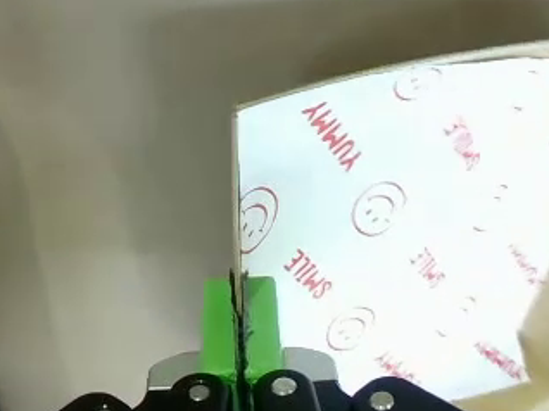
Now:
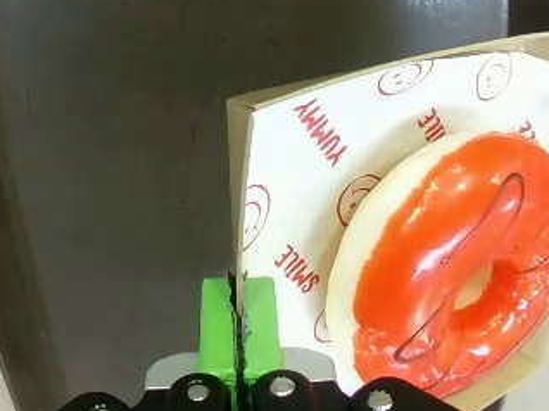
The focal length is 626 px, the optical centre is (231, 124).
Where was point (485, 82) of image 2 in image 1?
moved
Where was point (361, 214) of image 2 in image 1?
moved
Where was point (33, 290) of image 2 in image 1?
out of view
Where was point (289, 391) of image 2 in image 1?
on the gripper
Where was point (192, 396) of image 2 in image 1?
on the gripper
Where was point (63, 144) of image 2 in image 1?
out of view
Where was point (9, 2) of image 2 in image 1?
out of view
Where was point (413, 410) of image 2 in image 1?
on the gripper
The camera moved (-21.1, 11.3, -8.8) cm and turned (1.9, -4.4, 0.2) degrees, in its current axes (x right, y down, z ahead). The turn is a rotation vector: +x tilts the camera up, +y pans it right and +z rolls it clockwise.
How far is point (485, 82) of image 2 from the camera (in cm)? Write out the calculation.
Match in image 1: it moved, so can't triangulate
Depth ≈ 16.7 cm
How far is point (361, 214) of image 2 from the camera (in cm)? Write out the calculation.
Match in image 1: it moved, so can't triangulate
Depth ≈ 16.5 cm
